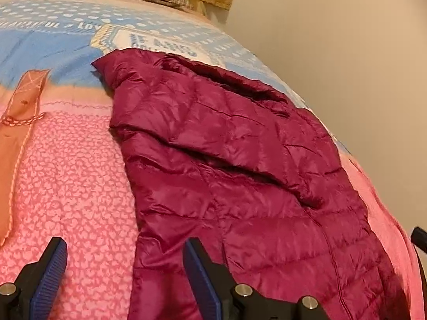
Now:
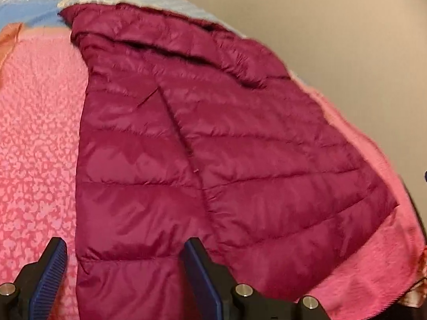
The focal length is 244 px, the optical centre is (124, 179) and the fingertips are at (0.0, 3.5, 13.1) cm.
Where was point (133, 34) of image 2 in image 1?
[193, 134]
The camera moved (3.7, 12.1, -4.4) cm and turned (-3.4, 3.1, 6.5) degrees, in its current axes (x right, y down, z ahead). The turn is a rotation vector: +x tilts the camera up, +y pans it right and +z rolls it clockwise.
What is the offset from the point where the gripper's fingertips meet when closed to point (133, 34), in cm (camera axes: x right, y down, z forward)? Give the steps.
In image 1: (193, 134)
Lens distortion: too large to triangulate
Depth ≈ 26.8 cm
Right of the camera ≈ 1.2 cm
Down from the camera ≈ -18.3 cm
From the fingertips = (right, down, depth) - fingertips = (1.2, -18.3, 26.8) - (0.0, 3.5, 13.1) = (1.2, -21.8, 13.7) cm
Between the fingers? no
